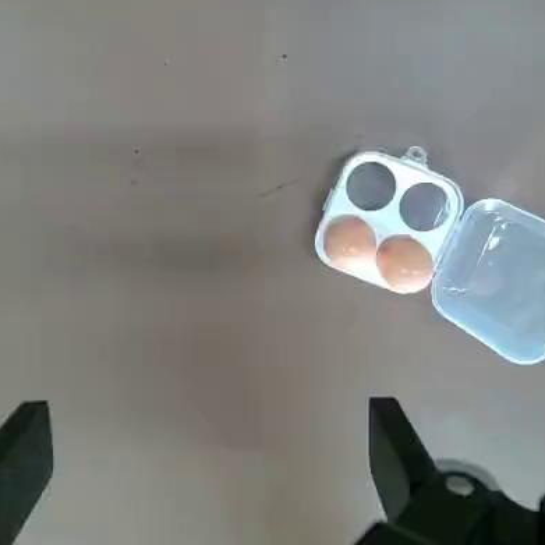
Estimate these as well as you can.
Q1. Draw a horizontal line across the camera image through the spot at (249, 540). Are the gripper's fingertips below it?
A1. no

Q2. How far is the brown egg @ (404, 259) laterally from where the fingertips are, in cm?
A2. 13.1 cm right

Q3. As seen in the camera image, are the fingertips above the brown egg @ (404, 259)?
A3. no

